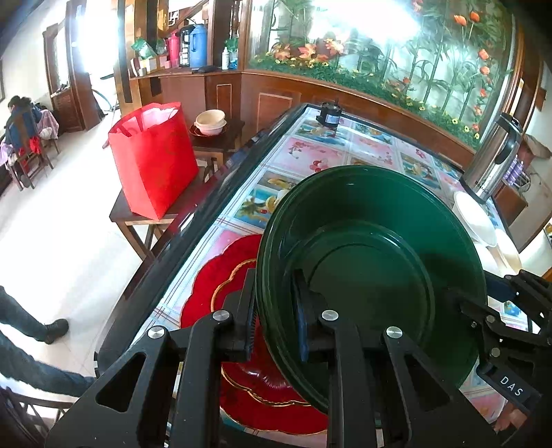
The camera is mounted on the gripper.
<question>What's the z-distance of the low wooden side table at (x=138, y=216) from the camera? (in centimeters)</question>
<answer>about 61.2cm</answer>
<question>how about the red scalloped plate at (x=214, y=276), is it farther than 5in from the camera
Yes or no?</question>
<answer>yes</answer>
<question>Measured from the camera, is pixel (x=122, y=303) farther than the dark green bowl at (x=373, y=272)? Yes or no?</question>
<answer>yes</answer>
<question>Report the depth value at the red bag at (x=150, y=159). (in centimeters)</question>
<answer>about 45.8cm</answer>
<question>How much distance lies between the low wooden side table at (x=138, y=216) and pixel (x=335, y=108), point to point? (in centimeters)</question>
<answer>about 69.3cm</answer>
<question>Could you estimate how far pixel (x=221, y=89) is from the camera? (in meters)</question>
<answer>about 1.173m</answer>
